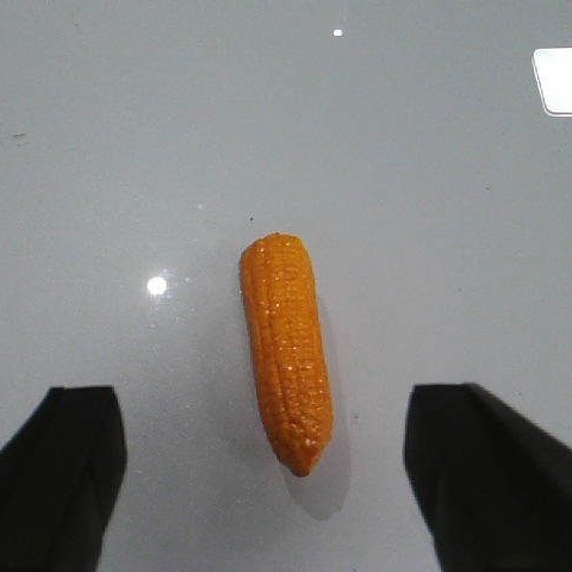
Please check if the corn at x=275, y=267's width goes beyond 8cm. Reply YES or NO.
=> NO
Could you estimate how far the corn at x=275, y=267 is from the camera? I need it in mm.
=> The corn at x=275, y=267 sits about 329mm away.
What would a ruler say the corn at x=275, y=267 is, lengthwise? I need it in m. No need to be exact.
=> Best guess, 0.13m.
